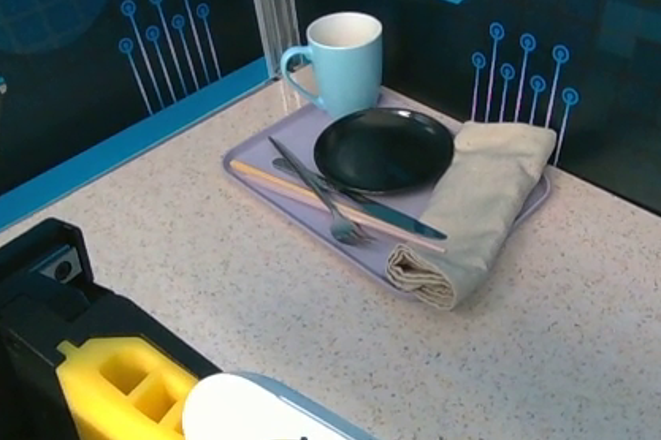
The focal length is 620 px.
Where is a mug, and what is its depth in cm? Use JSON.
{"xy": [343, 46], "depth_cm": 70.5}
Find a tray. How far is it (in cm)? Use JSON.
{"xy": [297, 130], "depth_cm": 72.2}
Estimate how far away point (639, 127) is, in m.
0.576
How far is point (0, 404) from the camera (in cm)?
15.7
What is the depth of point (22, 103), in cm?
67.5
